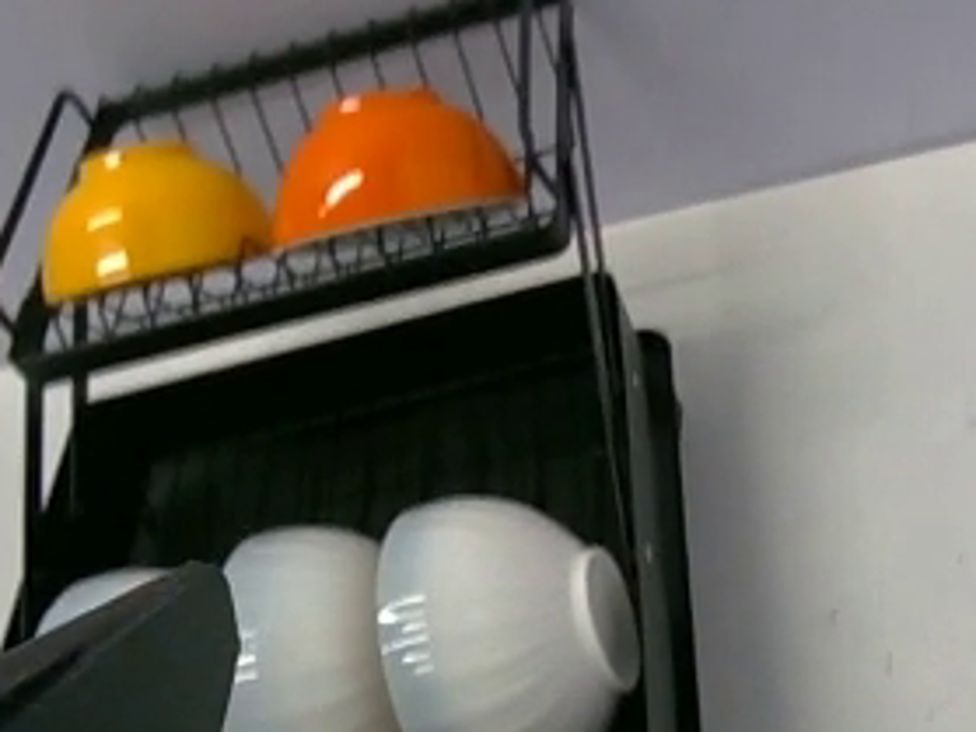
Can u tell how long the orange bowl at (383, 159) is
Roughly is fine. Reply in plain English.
It's about 9 centimetres long.

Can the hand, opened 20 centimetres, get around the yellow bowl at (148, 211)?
yes

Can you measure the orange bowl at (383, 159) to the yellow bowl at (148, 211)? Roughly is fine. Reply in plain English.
Estimated: 12 centimetres.

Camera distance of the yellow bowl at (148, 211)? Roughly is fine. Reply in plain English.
61 centimetres, roughly.

